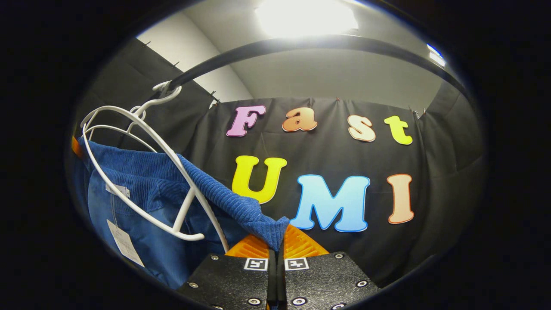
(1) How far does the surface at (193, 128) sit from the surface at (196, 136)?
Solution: 0.161 m
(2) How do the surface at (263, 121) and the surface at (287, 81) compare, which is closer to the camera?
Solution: The nearer one is the surface at (263, 121).
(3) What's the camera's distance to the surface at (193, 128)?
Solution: It's roughly 1.105 m from the lens.
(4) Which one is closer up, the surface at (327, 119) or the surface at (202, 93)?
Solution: The surface at (327, 119) is the nearer one.
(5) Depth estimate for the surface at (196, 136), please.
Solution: The camera is 1.038 m from the surface at (196, 136).
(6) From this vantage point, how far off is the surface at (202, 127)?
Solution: Depth: 1.087 m.
